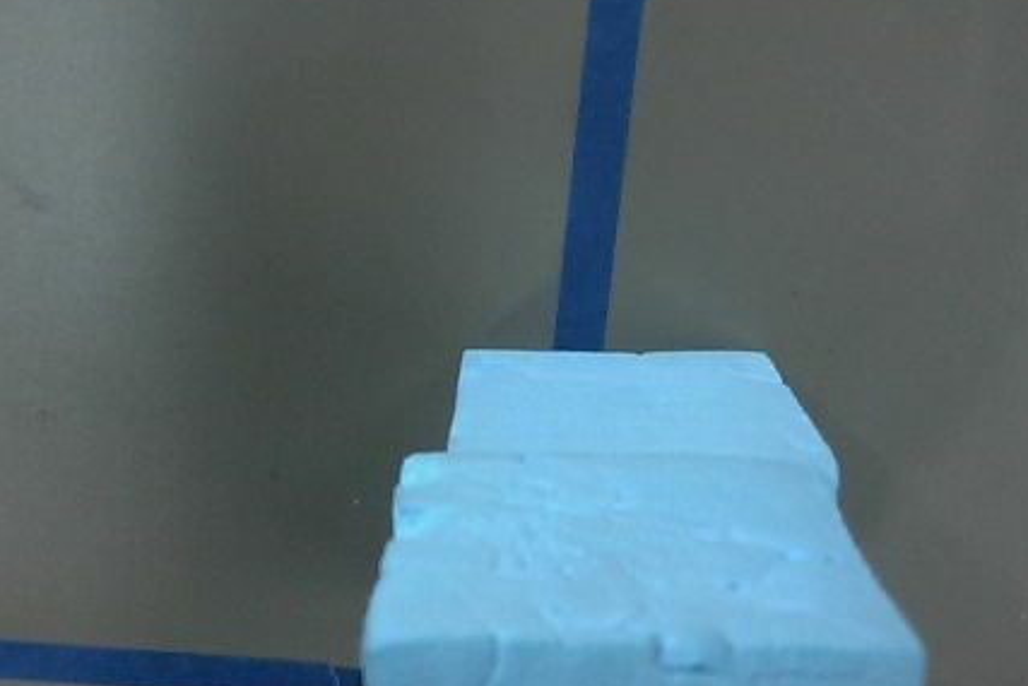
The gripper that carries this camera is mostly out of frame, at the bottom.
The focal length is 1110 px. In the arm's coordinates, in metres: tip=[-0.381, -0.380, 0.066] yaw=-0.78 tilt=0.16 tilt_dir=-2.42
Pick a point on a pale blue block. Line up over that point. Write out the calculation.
Pale blue block: pixel (641, 658)
Going straight down, the gripper lands at: (612, 675)
Offset right in the picture ≈ 0.002 m
Offset up in the picture ≈ 0.023 m
Picture right, in the arm's axes = (cos(yaw), sin(yaw)) = (cos(-0.78), sin(-0.78)) = (0.711, -0.703)
Picture up, in the arm's axes = (-sin(yaw), cos(yaw)) = (0.703, 0.711)
Move = offset right * picture right + offset up * picture up = 0.002 * (0.711, -0.703) + 0.023 * (0.703, 0.711) = (0.018, 0.015) m
New position = tip + move = (-0.381, -0.380) + (0.018, 0.015) = (-0.363, -0.365) m
Distance to move = sqrt(0.018^2 + 0.015^2) = 0.023 m
Lined up to begin with (within 0.02 m)? 0.023 >= 0.02, so no
